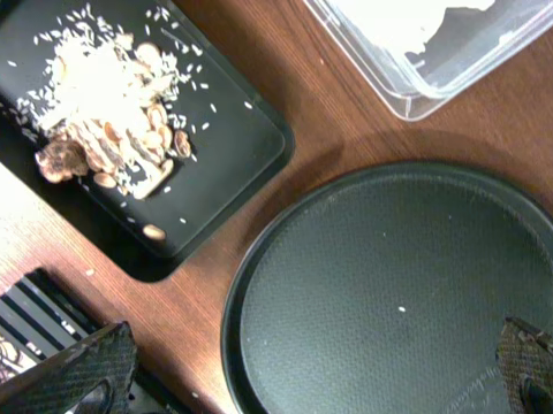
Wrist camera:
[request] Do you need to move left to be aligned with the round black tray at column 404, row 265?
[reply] no
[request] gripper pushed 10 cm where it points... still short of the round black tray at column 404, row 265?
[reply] yes
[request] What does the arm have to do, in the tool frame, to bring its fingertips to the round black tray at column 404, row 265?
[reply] right by 8.4 cm, down by 14.1 cm, forward by 23.6 cm
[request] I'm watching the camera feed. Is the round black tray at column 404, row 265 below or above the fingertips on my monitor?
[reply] above
